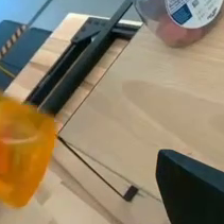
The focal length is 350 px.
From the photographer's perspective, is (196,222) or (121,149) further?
(121,149)

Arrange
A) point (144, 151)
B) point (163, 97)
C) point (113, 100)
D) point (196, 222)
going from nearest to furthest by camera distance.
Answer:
point (196, 222) < point (144, 151) < point (163, 97) < point (113, 100)

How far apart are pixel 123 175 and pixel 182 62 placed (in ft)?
0.357

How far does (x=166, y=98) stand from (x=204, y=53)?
0.159 feet

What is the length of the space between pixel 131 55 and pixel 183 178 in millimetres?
254

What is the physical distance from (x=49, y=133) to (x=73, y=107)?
434 millimetres

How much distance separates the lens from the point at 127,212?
1.384ft

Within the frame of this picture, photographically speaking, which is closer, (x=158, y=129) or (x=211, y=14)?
(x=158, y=129)

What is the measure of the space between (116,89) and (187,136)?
0.086 metres

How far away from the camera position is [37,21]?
2.626 metres

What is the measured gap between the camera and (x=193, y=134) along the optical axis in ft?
0.865

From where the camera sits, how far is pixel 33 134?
0.442 ft

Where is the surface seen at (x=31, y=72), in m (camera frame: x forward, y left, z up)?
(0.693, 0.166, 0.081)

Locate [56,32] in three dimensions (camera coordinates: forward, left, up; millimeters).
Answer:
(737, 120, 172)

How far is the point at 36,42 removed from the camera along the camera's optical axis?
8.029ft

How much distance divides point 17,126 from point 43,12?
2.704m

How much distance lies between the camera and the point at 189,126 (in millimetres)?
268

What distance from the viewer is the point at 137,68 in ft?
1.075

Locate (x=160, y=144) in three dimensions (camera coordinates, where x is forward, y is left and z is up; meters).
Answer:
(0.271, -0.034, -0.024)

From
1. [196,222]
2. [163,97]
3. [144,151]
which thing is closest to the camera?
[196,222]

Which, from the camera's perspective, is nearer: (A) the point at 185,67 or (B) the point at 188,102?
(B) the point at 188,102

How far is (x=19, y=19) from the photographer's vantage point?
2.812 meters

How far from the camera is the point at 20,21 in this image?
2786 millimetres
